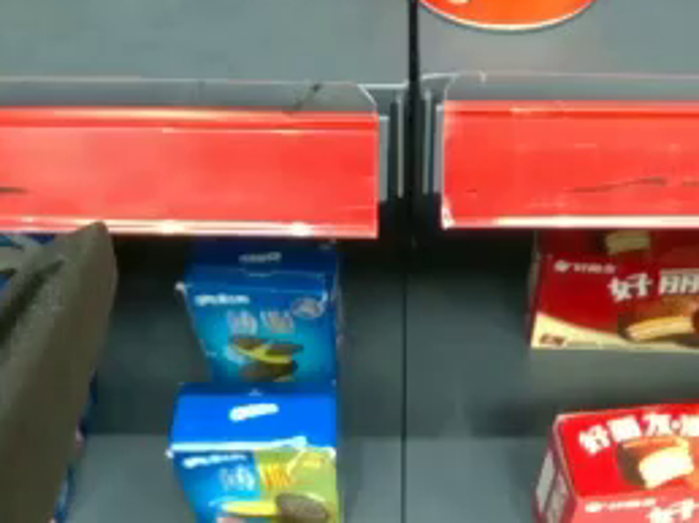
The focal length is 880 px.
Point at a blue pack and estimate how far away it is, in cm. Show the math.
Location: (258, 288)
Edges: (191, 311), (340, 311)
Size in pixels = 340 − 191 = 149 px
Real size ≈ 10.0 cm
Distance from the camera = focal length × real size / size in pixels = 880 × 10.0 / 149 = 59.1 cm
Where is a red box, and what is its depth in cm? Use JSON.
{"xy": [681, 483], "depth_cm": 51.4}
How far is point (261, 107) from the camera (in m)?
0.269
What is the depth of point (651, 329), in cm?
67.9
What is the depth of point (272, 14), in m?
0.291
